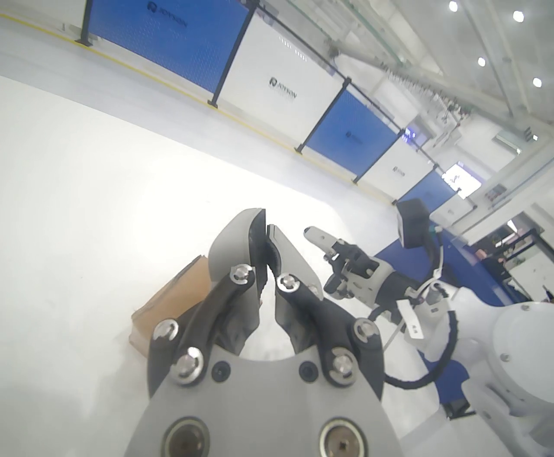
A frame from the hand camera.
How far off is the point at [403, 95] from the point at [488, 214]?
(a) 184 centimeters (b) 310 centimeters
(b)
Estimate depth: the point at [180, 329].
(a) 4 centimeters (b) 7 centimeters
(b)
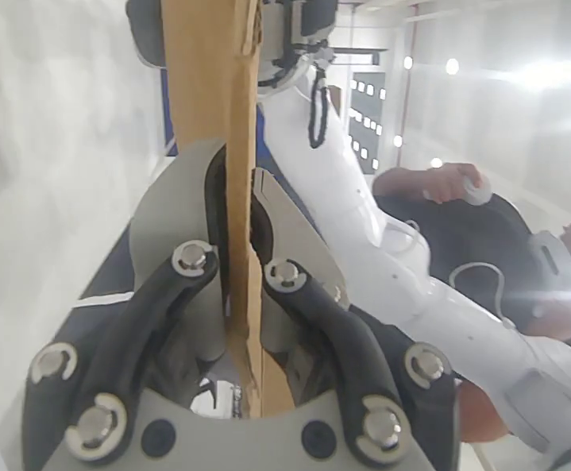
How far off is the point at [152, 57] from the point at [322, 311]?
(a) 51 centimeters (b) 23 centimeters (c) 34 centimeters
(b)
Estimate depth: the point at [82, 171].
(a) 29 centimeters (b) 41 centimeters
(a)
